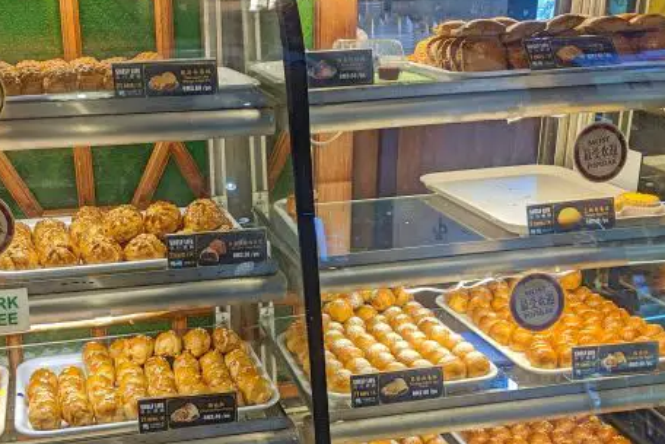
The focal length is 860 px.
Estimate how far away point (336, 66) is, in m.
2.531
